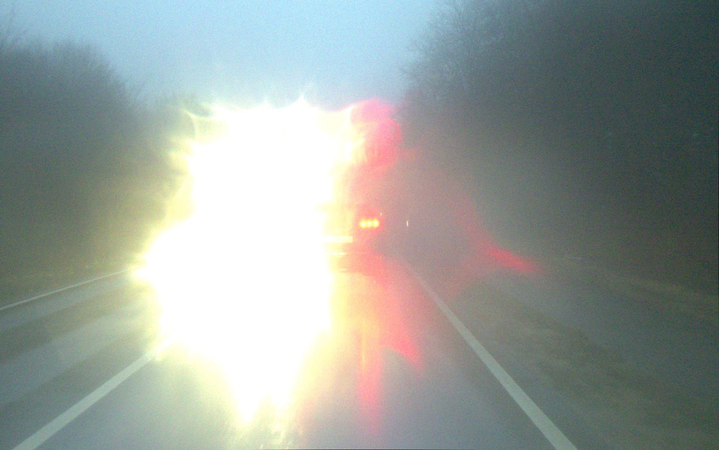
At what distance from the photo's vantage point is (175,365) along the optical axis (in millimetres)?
12349

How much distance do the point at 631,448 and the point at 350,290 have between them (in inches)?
518

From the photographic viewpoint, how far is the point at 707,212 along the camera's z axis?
36890 millimetres

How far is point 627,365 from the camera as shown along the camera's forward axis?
11.9m

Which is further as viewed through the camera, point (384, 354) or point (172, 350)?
point (384, 354)

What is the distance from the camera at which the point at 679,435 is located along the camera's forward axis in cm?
875

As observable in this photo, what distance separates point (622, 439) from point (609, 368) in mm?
3426

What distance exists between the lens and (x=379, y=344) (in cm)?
2145

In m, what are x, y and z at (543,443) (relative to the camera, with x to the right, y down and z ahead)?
(1.25, 1.48, 8.60)

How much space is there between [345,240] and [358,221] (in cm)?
39

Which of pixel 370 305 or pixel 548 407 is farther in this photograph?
pixel 370 305

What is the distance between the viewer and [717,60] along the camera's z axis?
1274 inches

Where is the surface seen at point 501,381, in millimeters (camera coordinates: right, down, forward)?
(1258, 1388, 11160)

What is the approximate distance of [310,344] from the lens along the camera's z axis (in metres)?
21.5

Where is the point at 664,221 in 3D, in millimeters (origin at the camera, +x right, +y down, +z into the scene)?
(9093, 25, 37980)

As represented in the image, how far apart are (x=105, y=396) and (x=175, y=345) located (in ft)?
12.0

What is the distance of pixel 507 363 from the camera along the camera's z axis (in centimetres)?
1198

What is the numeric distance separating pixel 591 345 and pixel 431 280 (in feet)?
24.3

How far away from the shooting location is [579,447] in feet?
26.3

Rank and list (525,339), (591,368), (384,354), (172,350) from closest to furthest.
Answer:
1. (591,368)
2. (172,350)
3. (525,339)
4. (384,354)

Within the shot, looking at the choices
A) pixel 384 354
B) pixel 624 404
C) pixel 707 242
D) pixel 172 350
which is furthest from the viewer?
pixel 707 242

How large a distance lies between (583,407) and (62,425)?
3.96m

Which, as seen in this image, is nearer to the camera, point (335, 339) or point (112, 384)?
point (112, 384)
